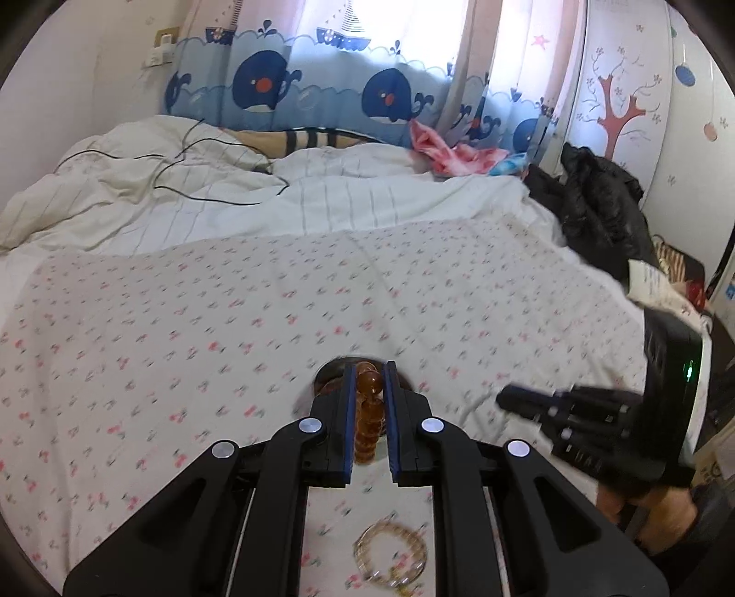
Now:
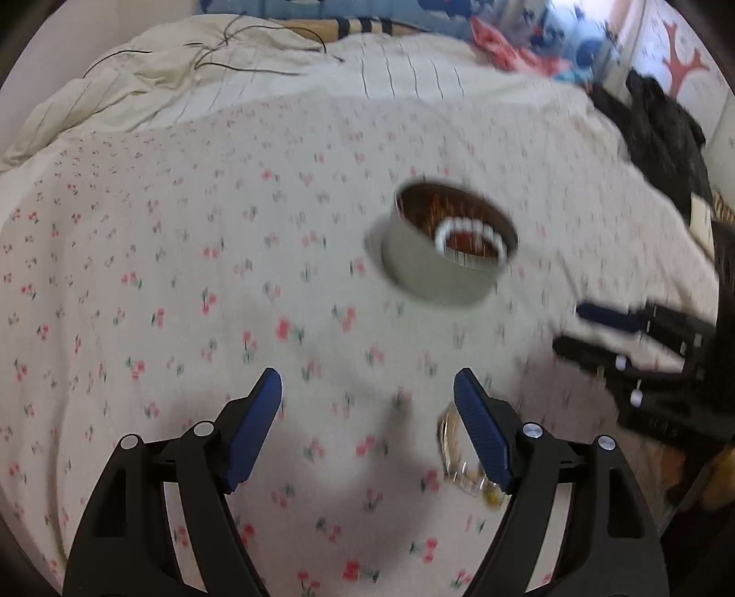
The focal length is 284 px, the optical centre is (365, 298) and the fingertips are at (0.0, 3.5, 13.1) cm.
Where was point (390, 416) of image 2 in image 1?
[318, 542]
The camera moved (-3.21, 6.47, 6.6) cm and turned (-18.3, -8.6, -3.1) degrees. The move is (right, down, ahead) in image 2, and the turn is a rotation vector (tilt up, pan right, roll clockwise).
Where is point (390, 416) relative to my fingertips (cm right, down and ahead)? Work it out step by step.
In image 1: (318, 542)
Lens distortion: too large to triangulate
Depth ≈ 15.4 cm
Right of the camera ≈ 1.5 cm
Down from the camera ≈ 6.8 cm
Offset = (right, down, depth) - fingertips = (1.5, 6.8, 15.4) - (0.0, 3.5, 13.1) = (1.5, 3.3, 2.3) cm
Between the fingers? no
